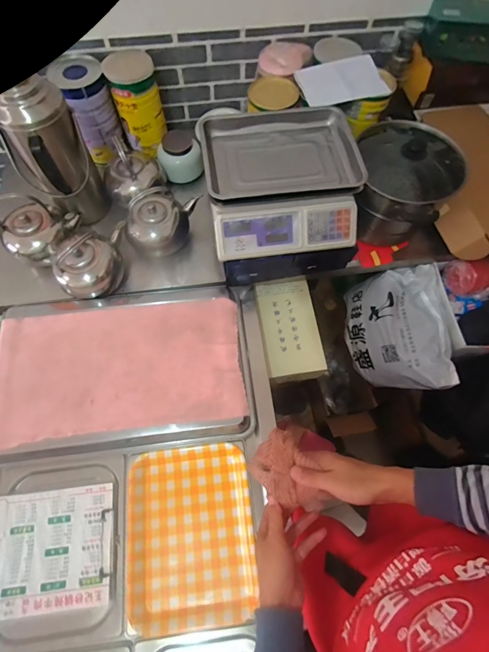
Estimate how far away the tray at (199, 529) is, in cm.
69.2
